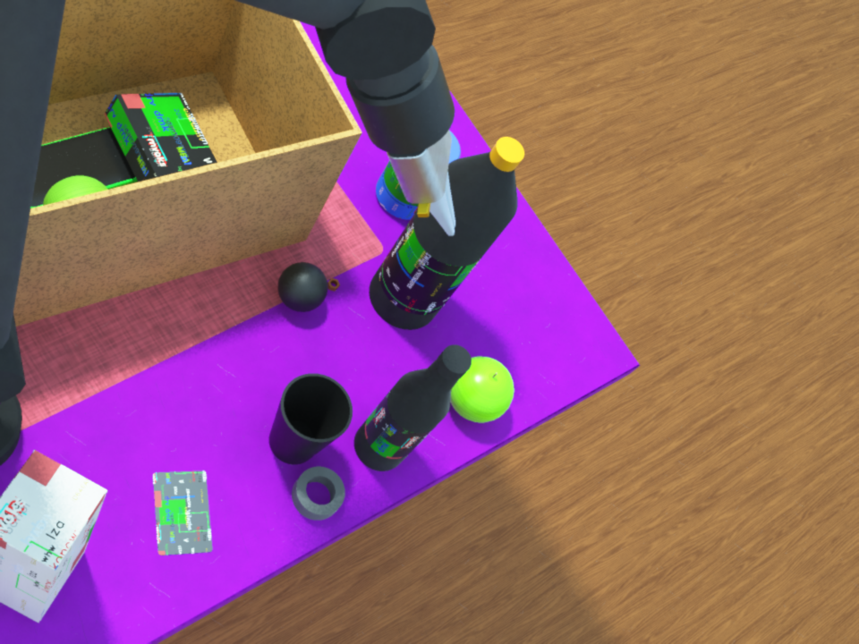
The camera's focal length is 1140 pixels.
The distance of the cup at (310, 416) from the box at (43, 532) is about 0.37 m.
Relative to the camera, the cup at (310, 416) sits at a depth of 1.23 m.
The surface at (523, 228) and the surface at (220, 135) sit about 0.40 m from each other.
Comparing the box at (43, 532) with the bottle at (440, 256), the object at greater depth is the bottle.
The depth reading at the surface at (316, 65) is 1.19 m.
